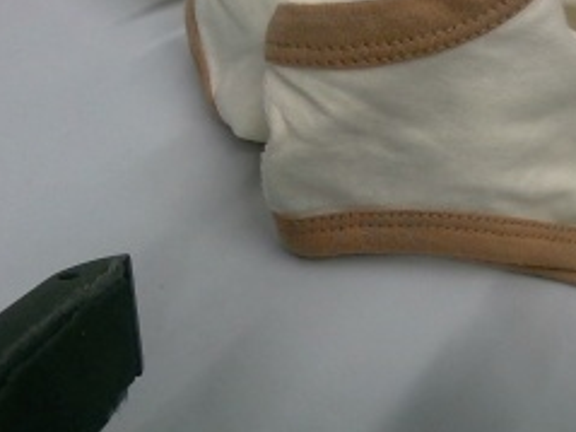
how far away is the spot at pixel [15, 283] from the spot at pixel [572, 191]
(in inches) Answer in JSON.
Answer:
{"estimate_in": 5.5}
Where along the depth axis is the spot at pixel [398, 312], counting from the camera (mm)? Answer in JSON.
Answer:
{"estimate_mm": 131}
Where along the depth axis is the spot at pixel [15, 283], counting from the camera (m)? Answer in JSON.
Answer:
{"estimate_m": 0.129}
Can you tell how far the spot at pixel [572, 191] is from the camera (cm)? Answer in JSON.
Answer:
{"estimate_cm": 13.0}
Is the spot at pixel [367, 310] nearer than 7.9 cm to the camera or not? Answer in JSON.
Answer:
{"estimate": false}
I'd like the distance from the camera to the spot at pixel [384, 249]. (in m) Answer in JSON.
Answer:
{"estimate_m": 0.132}
